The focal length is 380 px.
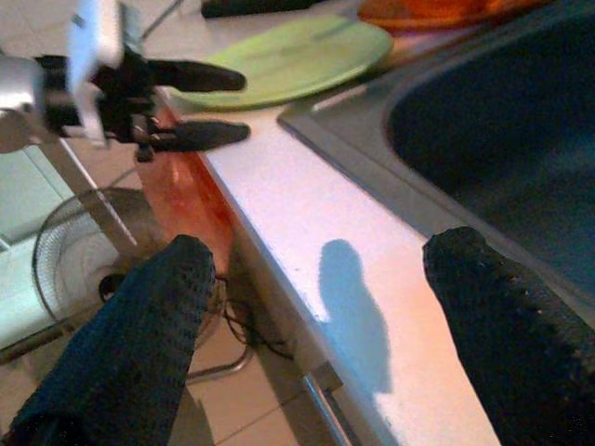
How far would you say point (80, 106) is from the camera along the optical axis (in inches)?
9.06

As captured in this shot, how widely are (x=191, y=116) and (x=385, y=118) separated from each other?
0.18 meters

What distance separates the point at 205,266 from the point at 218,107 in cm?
28.9

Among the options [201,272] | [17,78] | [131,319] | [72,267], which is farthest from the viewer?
[72,267]

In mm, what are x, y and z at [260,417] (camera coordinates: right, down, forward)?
(-81, 469, 872)

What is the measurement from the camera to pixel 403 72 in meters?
0.35

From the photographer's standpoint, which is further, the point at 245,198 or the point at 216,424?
the point at 216,424

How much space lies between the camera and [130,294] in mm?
71

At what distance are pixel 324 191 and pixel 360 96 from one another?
13.4 cm

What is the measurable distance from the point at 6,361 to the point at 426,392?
4.325 feet

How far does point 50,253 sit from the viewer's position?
0.85m

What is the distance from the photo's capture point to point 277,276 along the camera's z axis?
0.21 m

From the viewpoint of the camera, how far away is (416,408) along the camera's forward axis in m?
0.13

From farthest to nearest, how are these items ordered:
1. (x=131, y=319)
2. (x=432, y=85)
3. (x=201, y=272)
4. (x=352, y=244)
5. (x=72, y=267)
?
(x=72, y=267) > (x=432, y=85) > (x=352, y=244) > (x=201, y=272) > (x=131, y=319)

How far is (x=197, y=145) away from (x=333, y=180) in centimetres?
11.6

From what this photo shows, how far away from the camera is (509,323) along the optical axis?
0.07m

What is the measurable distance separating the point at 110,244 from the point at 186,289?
0.91 metres

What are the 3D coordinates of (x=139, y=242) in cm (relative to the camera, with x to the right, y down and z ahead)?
(-38.0, 5.6, 90.9)

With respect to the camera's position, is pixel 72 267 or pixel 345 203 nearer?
pixel 345 203

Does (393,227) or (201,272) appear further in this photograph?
(393,227)

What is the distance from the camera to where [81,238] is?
876mm

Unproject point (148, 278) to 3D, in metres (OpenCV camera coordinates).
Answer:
(-0.030, 0.012, 0.075)

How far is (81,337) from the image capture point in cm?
6.4
